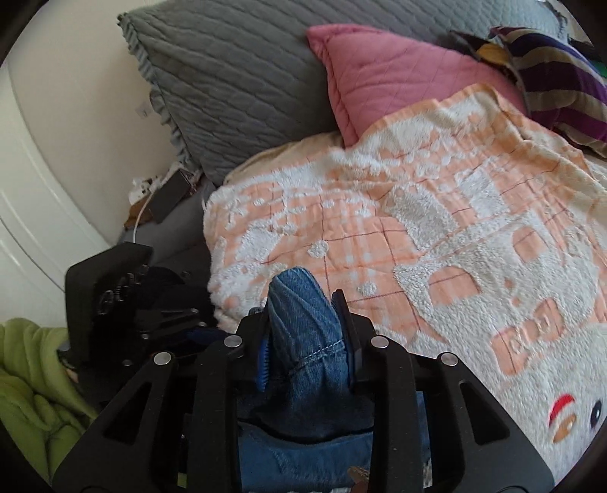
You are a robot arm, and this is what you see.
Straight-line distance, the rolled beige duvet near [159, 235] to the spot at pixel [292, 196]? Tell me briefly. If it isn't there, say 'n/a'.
n/a
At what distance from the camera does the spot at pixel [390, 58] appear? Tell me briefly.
The range from the camera to the spot at pixel [390, 58] is 341 millimetres.
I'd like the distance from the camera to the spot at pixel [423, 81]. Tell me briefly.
Along the camera's viewing axis, the spot at pixel [423, 81] is 324 millimetres out.
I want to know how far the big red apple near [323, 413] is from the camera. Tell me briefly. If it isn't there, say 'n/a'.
n/a
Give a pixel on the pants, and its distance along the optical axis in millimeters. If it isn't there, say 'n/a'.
[299, 322], 102 millimetres
